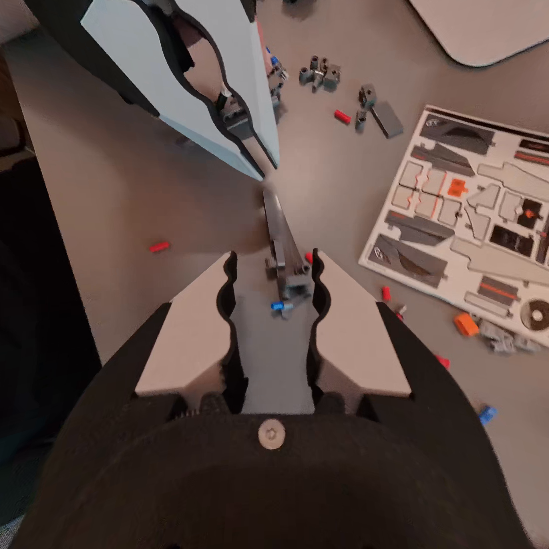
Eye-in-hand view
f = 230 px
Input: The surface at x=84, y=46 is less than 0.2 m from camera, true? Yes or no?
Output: yes
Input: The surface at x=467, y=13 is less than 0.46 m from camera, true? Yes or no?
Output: yes
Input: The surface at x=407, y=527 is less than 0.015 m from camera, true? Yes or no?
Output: no
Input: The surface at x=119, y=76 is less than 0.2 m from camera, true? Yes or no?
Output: yes
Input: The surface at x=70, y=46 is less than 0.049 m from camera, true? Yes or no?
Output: no
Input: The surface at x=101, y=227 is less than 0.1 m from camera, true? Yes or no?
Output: no
